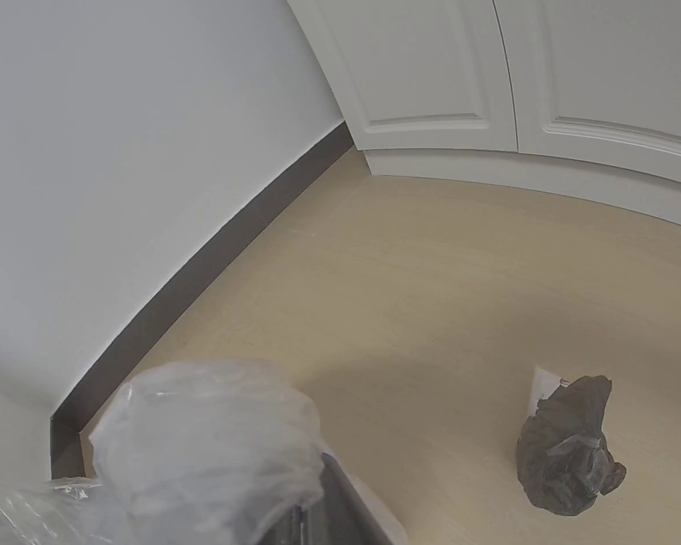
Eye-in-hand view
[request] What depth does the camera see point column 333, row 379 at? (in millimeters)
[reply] I'd say 430 millimeters.
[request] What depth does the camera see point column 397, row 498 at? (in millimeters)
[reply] I'd say 285 millimeters.
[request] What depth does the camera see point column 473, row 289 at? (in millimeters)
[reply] I'd say 454 millimeters.
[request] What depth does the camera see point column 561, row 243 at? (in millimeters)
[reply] I'd say 447 millimeters.
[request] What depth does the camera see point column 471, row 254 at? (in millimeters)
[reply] I'd say 506 millimeters.
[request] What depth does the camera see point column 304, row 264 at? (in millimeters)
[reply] I'd say 660 millimeters.
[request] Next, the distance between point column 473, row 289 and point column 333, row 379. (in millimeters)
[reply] It comes to 258 millimeters.
